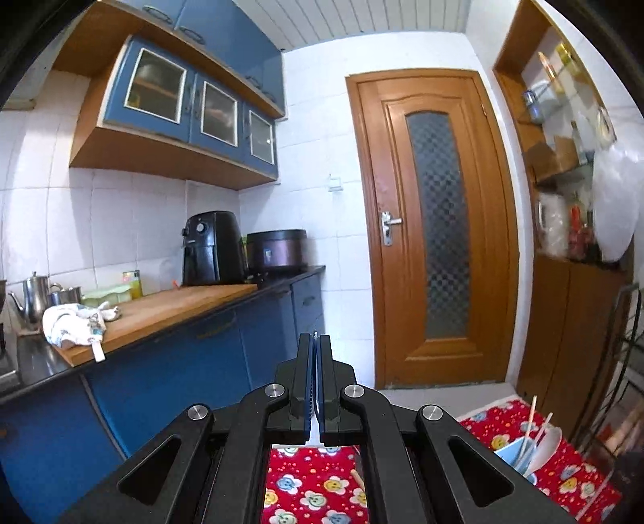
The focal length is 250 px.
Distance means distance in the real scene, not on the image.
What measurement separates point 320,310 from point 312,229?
1.486ft

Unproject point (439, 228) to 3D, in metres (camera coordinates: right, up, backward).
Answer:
(0.643, 0.251, -1.181)

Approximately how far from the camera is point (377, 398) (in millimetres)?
75

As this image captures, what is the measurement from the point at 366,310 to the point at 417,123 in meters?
1.10

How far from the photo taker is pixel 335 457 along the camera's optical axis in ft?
1.12

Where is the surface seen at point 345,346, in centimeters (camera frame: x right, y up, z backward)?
(16.8, -41.6, -144.0)

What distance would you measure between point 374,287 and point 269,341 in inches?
27.44

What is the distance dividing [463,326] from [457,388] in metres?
0.40

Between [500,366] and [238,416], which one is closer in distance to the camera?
[238,416]

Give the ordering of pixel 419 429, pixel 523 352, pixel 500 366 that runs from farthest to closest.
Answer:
1. pixel 500 366
2. pixel 523 352
3. pixel 419 429

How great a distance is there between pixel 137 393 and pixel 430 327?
134.9 centimetres

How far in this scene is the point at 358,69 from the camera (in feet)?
3.74

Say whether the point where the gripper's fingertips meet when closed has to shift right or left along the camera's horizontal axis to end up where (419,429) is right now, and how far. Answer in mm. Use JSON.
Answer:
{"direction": "right", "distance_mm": 31}

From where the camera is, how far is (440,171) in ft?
3.70

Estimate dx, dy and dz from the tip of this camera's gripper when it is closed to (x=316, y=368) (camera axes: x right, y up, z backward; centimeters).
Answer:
(0.0, -0.5, 2.9)

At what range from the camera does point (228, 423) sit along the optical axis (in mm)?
65

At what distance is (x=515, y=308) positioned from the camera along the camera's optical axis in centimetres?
106.9

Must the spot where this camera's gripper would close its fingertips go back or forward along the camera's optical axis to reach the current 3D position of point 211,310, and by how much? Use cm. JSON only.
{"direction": "forward", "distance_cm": 42.7}

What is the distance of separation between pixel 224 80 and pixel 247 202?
2.629 ft

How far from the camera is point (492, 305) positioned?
1.12 m

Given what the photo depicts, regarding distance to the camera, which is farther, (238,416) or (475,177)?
(475,177)

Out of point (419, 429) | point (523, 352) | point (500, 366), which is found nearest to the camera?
point (419, 429)

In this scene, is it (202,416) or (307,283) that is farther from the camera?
(307,283)

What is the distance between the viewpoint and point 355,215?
1308 millimetres

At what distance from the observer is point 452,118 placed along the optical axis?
3.392 feet

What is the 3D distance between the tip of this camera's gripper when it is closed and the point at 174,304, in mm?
553

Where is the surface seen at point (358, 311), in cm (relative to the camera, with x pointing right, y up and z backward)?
(23.2, -19.8, -138.6)
